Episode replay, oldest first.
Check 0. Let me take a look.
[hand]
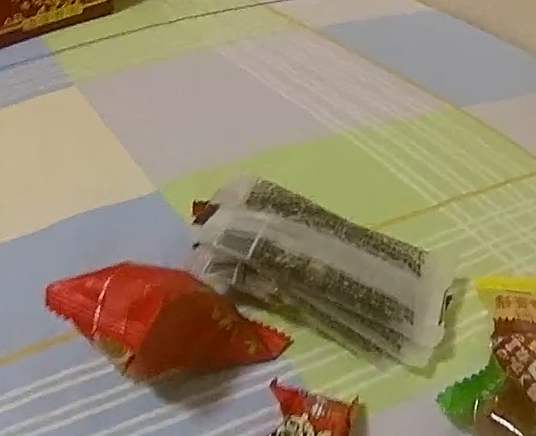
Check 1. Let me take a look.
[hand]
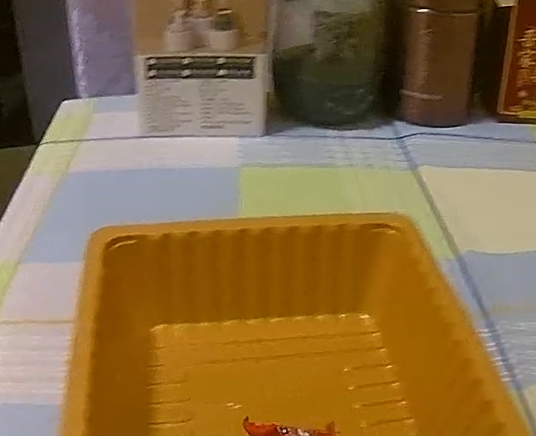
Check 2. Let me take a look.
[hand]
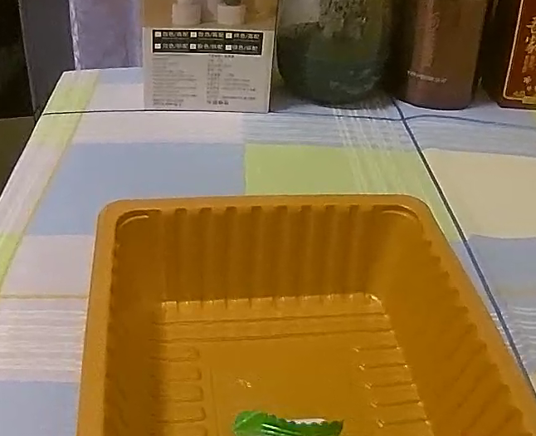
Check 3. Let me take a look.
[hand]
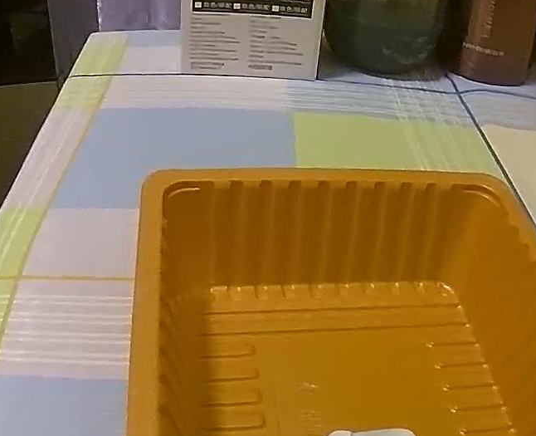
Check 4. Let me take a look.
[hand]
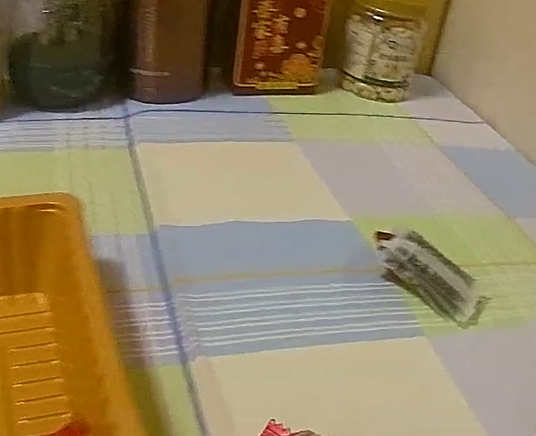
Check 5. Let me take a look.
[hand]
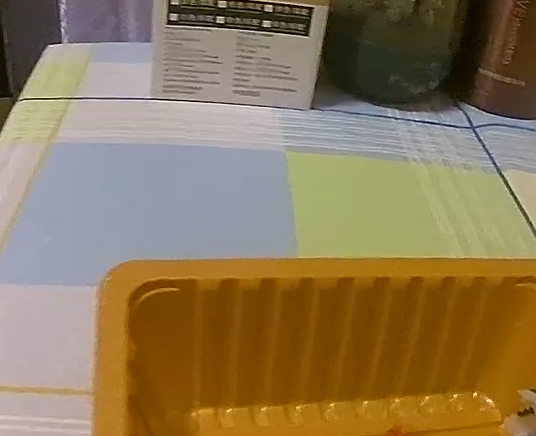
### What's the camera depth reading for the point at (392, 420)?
~26.9 centimeters

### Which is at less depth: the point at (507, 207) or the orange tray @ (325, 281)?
the orange tray @ (325, 281)

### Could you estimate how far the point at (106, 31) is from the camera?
~145.0 centimeters

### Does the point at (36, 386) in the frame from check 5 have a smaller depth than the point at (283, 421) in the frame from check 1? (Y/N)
Y

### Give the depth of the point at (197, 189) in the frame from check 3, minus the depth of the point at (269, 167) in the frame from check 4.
-27.7 centimeters

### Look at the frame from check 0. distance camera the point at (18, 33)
~44.9 centimeters

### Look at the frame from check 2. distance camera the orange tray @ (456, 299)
~33.5 centimeters

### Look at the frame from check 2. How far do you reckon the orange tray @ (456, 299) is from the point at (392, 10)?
~42.0 centimeters

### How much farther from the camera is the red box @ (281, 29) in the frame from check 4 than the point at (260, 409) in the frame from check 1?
35.4 centimeters

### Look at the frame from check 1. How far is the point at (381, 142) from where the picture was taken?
~65.2 centimeters

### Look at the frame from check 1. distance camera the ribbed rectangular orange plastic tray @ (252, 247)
~39.6 centimeters

